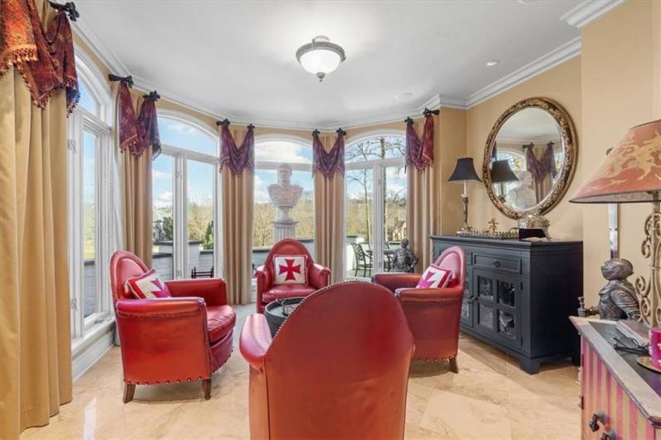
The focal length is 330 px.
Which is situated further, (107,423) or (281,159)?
(281,159)

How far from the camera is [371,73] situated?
335 centimetres

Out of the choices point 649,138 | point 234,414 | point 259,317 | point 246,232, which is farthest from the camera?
point 246,232

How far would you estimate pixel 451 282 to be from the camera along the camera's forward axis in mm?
2648

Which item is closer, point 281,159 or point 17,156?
point 17,156

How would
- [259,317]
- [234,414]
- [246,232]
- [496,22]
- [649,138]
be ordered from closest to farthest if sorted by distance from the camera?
1. [649,138]
2. [259,317]
3. [234,414]
4. [496,22]
5. [246,232]

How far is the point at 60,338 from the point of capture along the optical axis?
2064mm

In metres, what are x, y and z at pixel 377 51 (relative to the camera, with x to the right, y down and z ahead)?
(0.41, -1.48, 2.91)

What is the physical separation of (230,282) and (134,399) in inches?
96.9

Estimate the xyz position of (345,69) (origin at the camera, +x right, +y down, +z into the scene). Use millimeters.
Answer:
(143, -1481, 3260)

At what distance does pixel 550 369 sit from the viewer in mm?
2602

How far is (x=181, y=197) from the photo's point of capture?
4.24m

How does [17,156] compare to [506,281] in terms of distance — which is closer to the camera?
[17,156]

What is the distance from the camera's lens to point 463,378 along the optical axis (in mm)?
2477

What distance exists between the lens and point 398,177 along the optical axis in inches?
190

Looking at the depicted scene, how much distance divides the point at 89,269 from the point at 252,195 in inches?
85.3

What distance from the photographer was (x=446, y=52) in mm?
2943

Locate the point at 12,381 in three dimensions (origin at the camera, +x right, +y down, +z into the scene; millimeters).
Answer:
(-1585, 806, 1655)

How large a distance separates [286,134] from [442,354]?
12.1ft

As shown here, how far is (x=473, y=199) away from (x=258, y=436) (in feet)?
11.5

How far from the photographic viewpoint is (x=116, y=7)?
2326mm

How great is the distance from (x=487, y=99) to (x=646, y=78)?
1895 mm

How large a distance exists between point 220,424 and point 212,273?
8.49ft
